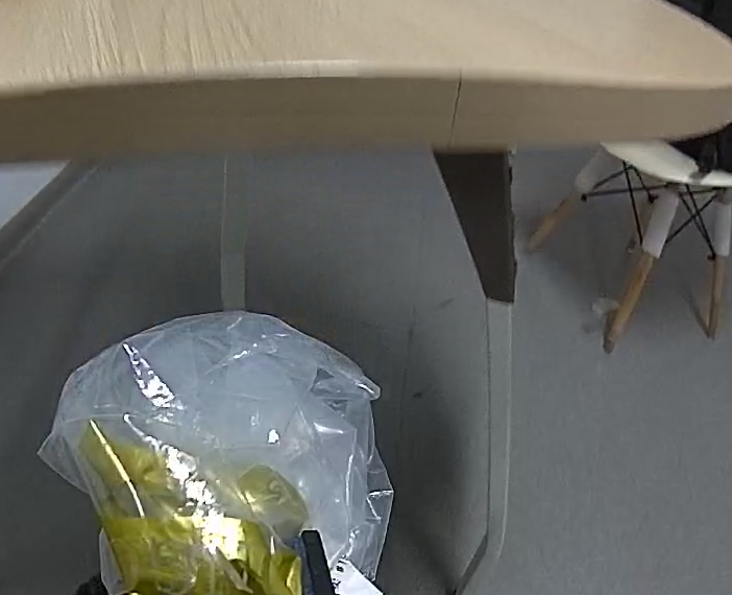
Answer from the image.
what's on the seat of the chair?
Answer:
something black, partly cut off
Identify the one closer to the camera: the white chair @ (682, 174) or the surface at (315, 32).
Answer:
The surface at (315, 32) is closer to the camera.
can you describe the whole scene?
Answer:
the curved edge of a light wood table runs across the top, with its legs standing on a grey floor. a crinkly see-through bag with shiny yellow material is at the bottom left. on the right there's a white chair with wooden legs and something black on it.
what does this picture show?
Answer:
a clear plastic bag with something shiny and yellow in it, in front of a light wood table with a white chair off to the side.
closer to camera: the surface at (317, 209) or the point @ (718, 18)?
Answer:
The closer one is the point @ (718, 18).
